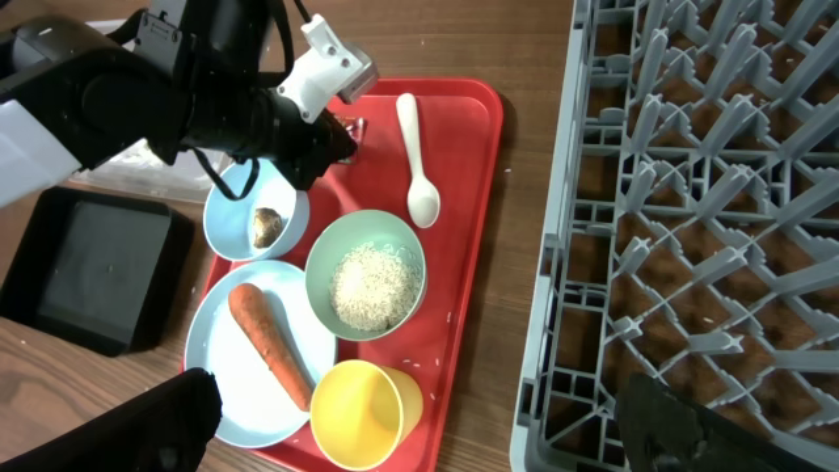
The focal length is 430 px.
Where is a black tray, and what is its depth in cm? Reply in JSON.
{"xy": [100, 257], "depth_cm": 56.6}
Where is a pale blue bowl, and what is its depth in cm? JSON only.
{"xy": [228, 215], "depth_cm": 45.9}
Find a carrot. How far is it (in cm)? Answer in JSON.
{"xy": [245, 299], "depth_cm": 42.6}
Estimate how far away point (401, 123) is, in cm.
45.3
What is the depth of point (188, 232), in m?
0.52
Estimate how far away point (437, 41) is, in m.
0.48
